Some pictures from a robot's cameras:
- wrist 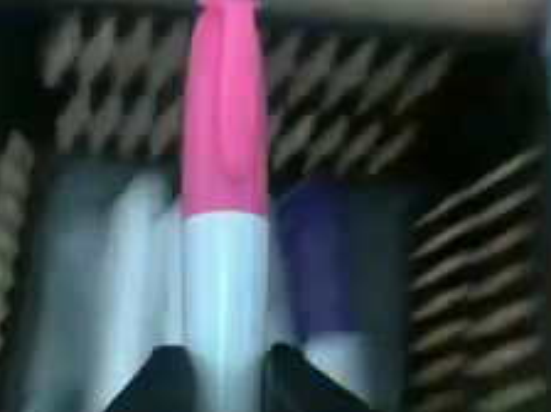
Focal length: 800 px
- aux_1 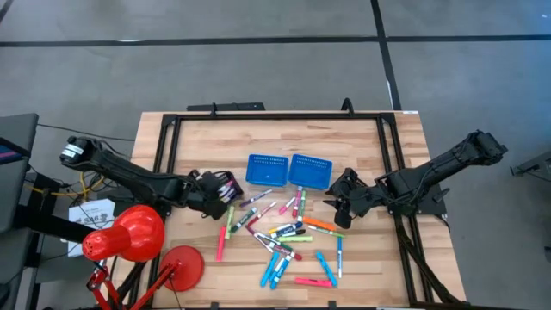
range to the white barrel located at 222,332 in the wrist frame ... 4 inches.
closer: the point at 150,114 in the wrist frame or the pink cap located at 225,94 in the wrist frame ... The pink cap located at 225,94 in the wrist frame.
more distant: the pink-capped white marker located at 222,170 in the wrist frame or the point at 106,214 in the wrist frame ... The point at 106,214 in the wrist frame.
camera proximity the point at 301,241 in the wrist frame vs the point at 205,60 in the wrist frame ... The point at 205,60 in the wrist frame.
